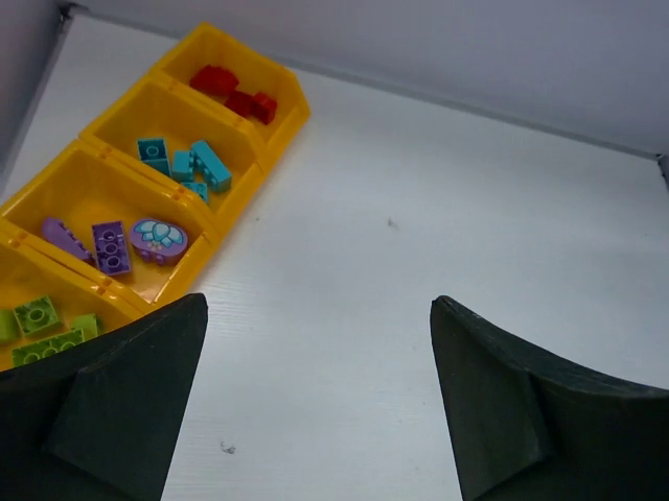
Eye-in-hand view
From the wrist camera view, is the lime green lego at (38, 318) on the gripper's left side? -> yes
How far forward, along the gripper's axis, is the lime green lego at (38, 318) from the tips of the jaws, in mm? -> About 127 millimetres.
